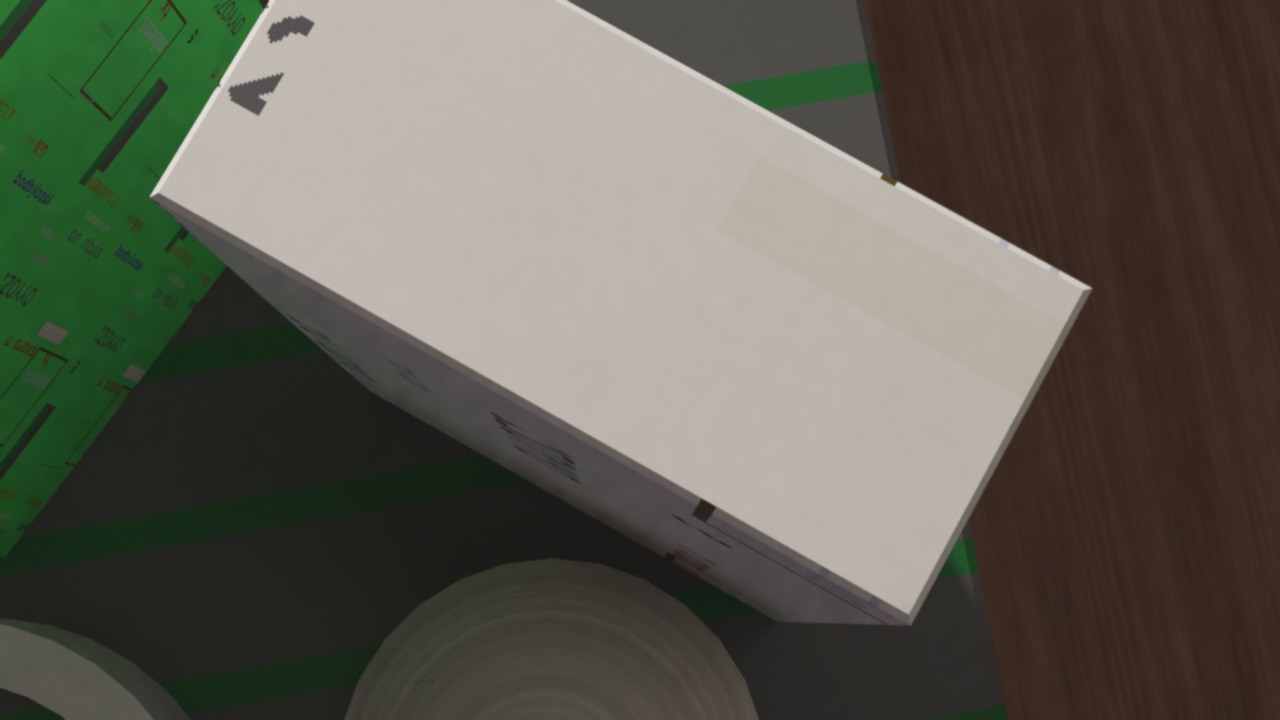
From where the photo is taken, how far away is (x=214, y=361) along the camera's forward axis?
36.5 centimetres

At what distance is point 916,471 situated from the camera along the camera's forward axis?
192 mm

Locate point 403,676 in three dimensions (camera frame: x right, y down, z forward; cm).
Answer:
(-3.7, 4.9, 30.1)

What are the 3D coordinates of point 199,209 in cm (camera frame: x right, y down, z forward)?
(-4.5, -1.5, 19.5)

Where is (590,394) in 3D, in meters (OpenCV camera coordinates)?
(-0.005, 0.003, 0.193)

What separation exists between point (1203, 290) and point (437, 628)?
95.9 cm

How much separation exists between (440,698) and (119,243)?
0.293 ft

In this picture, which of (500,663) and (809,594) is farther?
(500,663)

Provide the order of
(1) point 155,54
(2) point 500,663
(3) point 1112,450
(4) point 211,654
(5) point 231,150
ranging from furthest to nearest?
(3) point 1112,450 > (4) point 211,654 > (2) point 500,663 > (1) point 155,54 > (5) point 231,150

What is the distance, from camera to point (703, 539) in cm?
24.0

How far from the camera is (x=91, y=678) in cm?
33.3

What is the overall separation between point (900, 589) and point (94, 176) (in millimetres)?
148

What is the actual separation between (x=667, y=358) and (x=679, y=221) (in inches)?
0.55

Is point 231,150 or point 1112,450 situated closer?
point 231,150

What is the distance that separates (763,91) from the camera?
37.3 cm

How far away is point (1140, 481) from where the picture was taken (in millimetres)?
1165

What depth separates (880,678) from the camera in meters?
0.358

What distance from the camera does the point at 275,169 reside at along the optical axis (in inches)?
7.69

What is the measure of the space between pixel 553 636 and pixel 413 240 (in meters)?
0.116

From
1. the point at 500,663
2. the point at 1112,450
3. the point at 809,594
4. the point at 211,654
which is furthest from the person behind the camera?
the point at 1112,450

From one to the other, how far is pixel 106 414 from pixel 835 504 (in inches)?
8.08

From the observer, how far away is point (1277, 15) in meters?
1.204

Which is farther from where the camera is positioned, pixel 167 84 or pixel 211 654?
pixel 211 654
